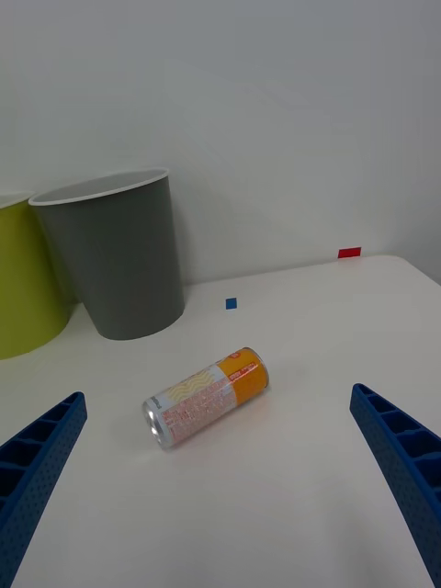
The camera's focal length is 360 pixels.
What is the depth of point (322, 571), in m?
0.251
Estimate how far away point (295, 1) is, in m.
0.518
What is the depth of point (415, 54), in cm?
55.2
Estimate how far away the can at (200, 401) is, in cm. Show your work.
Actual size ≈ 13.5 cm
Opposite edges: (150, 429), (264, 367)
Size in the image = √((264 - 150)² + (429 - 367)²) = 130 px
Depth = focal length × actual size / size in the image = 360 × 13.5 / 130 = 37.4 cm
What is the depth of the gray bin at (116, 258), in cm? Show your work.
Actual size ≈ 17.3 cm
Opposite edges: (64, 271), (175, 243)
Size in the image = √((175 - 64)² + (271 - 243)²) = 114 px
Depth = focal length × actual size / size in the image = 360 × 17.3 / 114 = 54.6 cm
